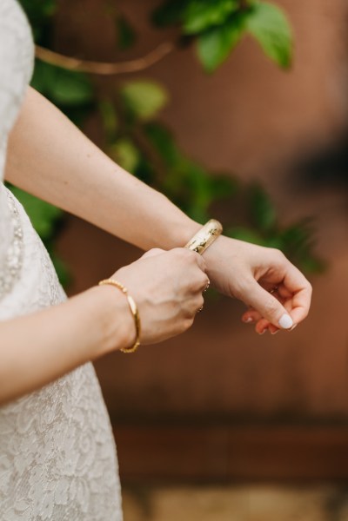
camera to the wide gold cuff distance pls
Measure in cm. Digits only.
83.6
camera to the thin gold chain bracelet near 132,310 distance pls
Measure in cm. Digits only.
70.8
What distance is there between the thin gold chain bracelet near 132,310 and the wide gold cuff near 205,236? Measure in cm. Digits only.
15.4
